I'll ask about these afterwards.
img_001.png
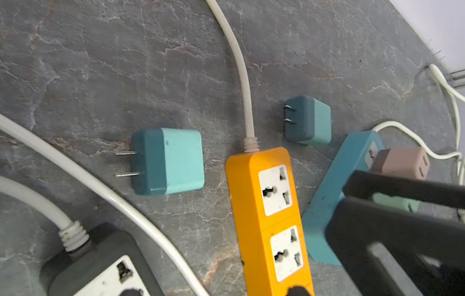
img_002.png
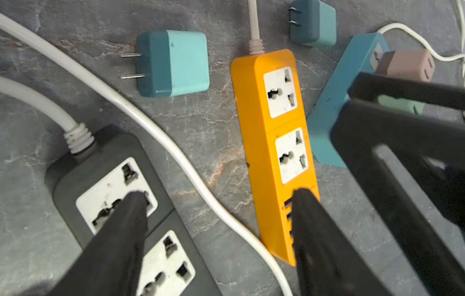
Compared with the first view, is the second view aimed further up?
no
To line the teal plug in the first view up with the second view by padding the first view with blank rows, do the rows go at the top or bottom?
bottom
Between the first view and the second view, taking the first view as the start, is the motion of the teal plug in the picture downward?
no
